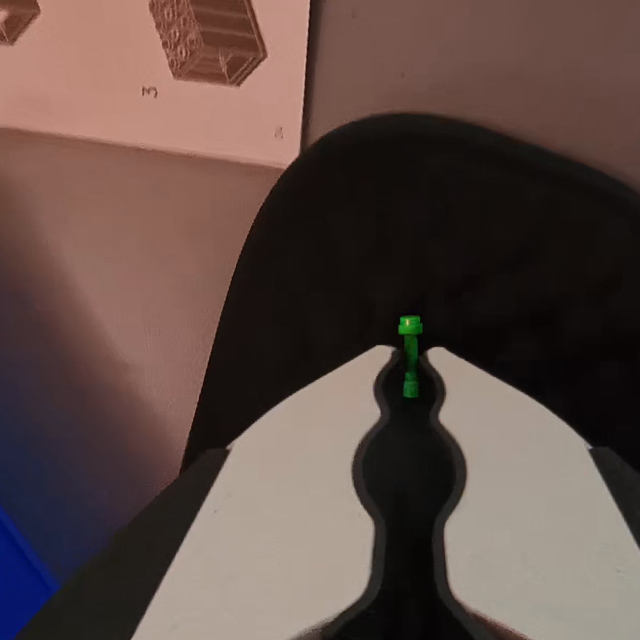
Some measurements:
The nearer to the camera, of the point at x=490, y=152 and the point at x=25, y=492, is the point at x=490, y=152.
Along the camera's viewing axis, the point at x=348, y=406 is 4.1 in out.
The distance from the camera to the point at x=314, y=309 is 5.9 in.
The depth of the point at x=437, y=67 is 6.3 in.
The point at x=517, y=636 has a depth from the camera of 2.3 in.
